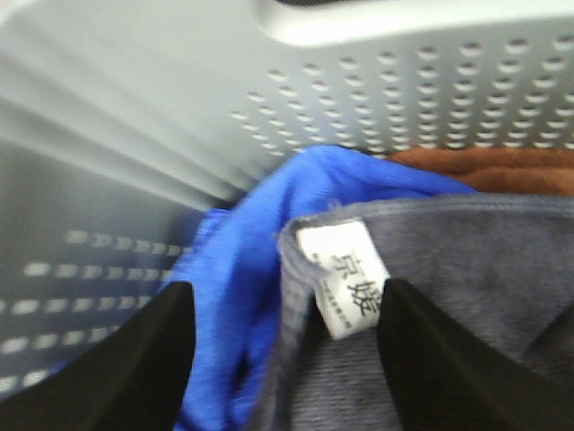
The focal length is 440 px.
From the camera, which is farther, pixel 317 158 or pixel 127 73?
pixel 317 158

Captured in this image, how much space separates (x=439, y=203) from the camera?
150mm

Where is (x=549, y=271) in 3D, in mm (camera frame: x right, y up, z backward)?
(80, -23, -135)

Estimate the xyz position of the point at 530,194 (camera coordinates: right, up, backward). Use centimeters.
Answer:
(8.9, 0.1, -16.3)

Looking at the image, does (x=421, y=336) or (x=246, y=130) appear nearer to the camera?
(x=421, y=336)

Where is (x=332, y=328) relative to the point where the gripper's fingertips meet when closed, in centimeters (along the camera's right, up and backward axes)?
(1.4, -0.7, -0.8)

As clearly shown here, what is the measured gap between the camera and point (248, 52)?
11.7 cm

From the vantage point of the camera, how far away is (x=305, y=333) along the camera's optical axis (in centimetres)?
13.5

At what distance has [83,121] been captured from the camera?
12.3cm

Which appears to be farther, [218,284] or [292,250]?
[218,284]

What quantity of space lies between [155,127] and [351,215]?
0.070m

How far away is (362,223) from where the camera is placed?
14.6cm

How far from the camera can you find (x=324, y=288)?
131 millimetres

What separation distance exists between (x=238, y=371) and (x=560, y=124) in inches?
5.18

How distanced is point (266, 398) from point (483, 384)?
0.247 feet

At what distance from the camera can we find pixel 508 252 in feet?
0.456

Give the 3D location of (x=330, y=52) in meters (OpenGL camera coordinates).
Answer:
(0.012, 0.037, -0.116)

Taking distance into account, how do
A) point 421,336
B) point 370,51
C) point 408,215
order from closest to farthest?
point 421,336 < point 370,51 < point 408,215

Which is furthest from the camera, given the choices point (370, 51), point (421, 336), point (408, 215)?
point (408, 215)

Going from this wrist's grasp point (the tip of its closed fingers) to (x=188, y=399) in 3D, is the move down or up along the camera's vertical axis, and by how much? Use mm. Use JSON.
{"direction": "down", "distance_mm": 34}

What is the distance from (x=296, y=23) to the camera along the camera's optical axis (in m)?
0.110

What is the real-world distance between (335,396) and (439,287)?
45mm

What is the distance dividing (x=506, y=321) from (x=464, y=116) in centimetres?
6.5

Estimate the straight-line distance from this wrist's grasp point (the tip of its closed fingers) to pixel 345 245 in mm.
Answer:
30

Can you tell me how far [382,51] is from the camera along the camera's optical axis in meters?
0.115

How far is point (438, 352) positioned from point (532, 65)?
7.9 centimetres

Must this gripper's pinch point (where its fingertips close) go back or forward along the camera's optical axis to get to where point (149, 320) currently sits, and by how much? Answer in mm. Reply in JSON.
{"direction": "back", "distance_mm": 28}
